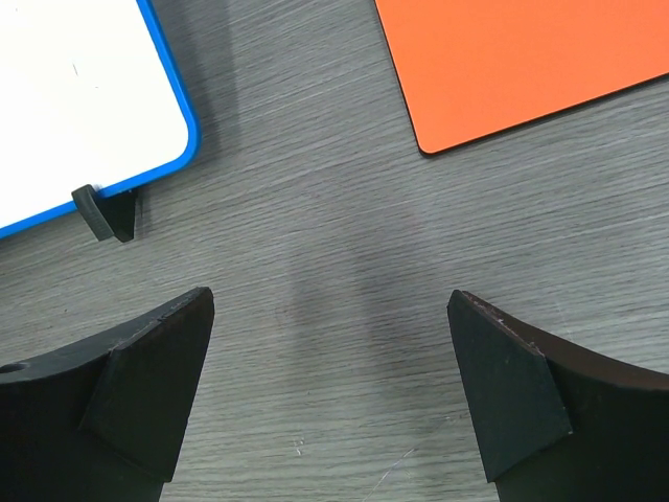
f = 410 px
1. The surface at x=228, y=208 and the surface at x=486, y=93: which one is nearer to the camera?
That's the surface at x=486, y=93.
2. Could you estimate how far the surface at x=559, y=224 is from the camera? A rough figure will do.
18 cm.
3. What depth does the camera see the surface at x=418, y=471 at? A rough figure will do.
About 18 cm.
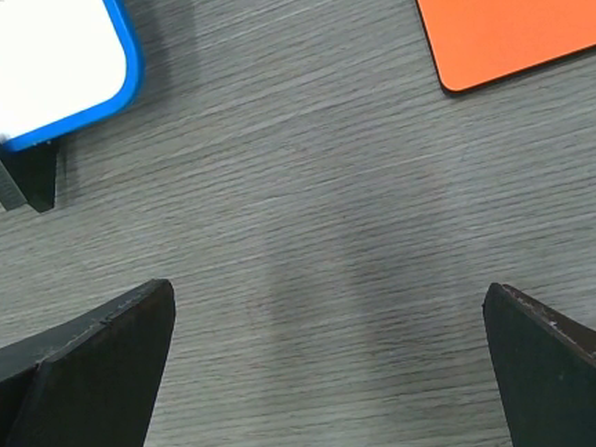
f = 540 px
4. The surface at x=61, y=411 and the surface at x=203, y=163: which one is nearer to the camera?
That's the surface at x=61, y=411.
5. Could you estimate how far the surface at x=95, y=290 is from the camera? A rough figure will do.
24 cm.
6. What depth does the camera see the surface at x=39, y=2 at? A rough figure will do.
About 21 cm.
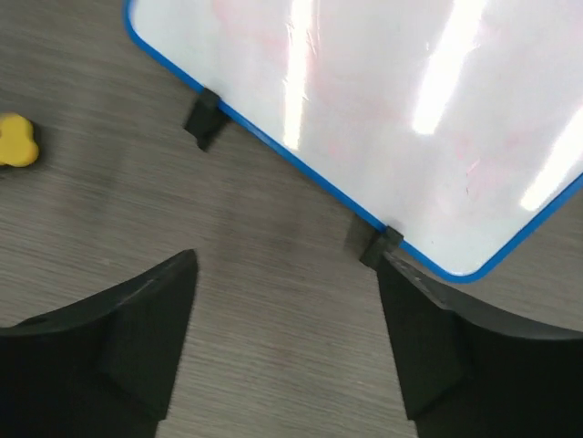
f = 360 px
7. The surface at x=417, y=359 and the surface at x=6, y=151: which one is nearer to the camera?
That's the surface at x=417, y=359.
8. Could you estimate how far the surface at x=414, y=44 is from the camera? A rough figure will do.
20 cm.
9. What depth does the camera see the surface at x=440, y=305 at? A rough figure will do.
About 9 cm.
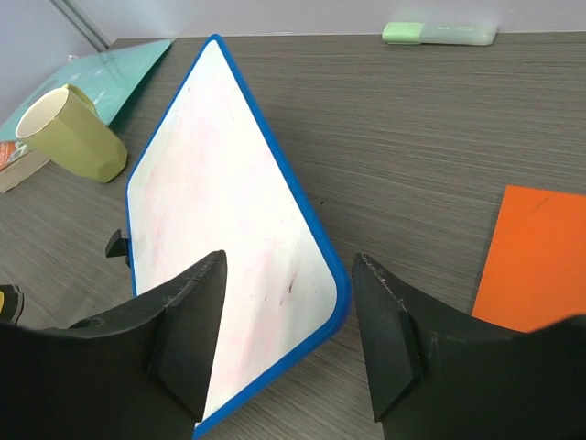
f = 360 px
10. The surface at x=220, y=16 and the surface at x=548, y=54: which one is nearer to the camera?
That's the surface at x=548, y=54.
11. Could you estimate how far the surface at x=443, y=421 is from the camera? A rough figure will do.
6 cm.
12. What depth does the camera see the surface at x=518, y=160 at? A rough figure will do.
About 29 cm.
